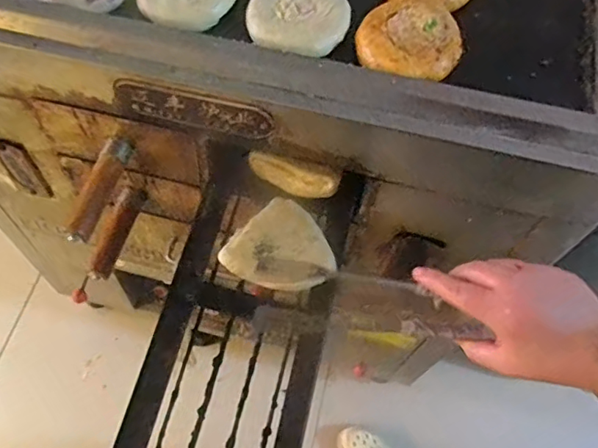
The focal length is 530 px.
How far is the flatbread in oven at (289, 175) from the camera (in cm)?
61.6
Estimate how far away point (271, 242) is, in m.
0.557
